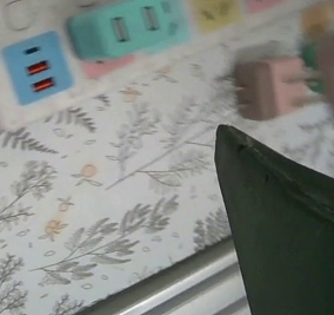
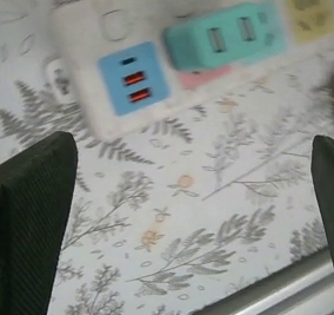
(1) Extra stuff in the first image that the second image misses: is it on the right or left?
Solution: right
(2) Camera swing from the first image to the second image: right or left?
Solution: left
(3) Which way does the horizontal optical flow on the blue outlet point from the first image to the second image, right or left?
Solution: right
